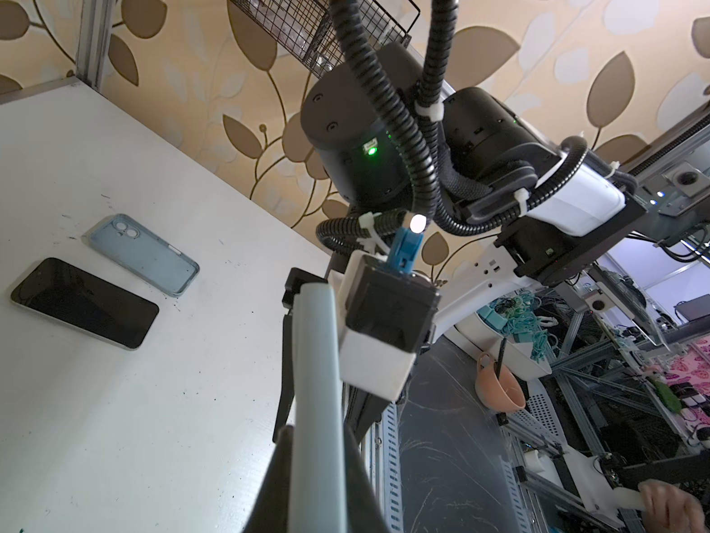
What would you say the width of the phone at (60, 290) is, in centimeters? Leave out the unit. 6.6
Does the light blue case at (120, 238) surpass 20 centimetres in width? no
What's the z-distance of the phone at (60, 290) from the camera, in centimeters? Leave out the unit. 37.5
